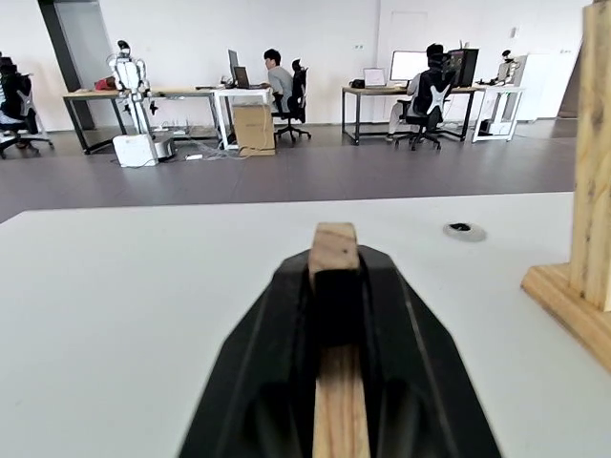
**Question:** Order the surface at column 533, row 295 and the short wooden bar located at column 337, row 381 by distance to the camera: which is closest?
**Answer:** That would be the short wooden bar located at column 337, row 381.

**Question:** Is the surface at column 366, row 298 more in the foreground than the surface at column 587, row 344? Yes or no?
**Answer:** yes

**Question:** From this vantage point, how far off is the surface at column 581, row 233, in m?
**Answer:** 0.228m or so.

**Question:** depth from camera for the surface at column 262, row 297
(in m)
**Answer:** Looks like 0.068m.

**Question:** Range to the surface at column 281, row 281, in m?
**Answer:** It's about 0.072m away.

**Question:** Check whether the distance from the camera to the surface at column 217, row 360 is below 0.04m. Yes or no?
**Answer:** no

